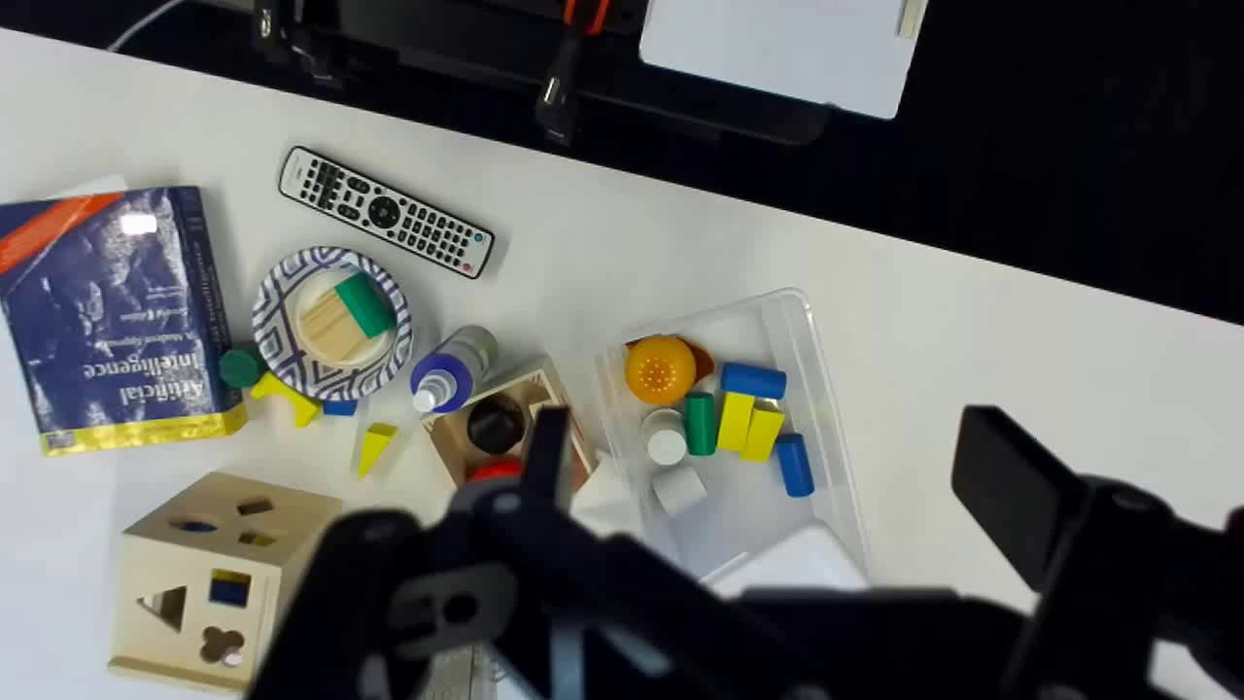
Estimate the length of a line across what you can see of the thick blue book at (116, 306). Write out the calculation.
Real size ~ 24.0 cm
Endpoints: (103, 193), (134, 446)
Size in the image = sqrt((134 - 103)**2 + (446 - 193)**2) = 255 px
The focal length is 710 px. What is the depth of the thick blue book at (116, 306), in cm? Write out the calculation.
Depth = focal length * real size / size in the image = 710 * 24.0 / 255 = 66.8 cm
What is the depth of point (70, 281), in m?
0.657
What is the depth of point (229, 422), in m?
0.711
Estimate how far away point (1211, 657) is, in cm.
11.4
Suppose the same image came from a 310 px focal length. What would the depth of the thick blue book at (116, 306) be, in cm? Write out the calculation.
Depth = focal length * real size / size in the image = 310 * 24.0 / 255 = 29.2 cm
